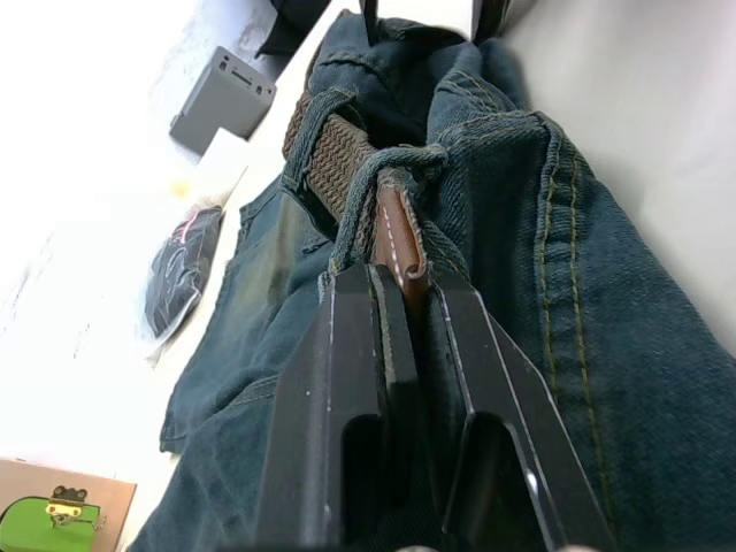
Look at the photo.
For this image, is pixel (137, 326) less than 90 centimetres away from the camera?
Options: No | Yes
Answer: Yes
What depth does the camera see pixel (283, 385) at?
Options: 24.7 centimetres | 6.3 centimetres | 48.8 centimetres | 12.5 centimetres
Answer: 6.3 centimetres
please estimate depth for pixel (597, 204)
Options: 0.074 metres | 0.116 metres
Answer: 0.116 metres
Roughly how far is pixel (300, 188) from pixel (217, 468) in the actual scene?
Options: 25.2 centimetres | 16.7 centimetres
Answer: 16.7 centimetres
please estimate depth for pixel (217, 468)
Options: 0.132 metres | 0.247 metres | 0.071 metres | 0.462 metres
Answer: 0.247 metres
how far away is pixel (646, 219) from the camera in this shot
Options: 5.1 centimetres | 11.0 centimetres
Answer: 11.0 centimetres
